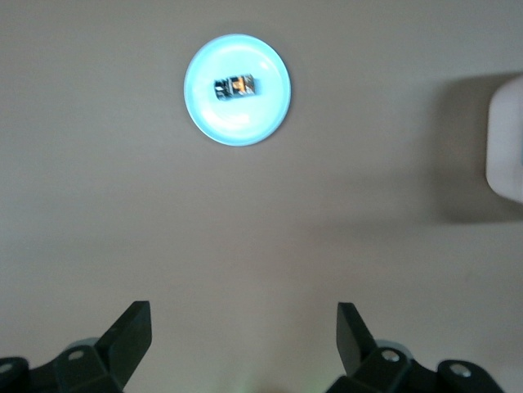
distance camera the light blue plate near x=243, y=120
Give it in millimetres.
I'd estimate 570mm.
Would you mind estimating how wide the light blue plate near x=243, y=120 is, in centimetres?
Just about 18.8cm.
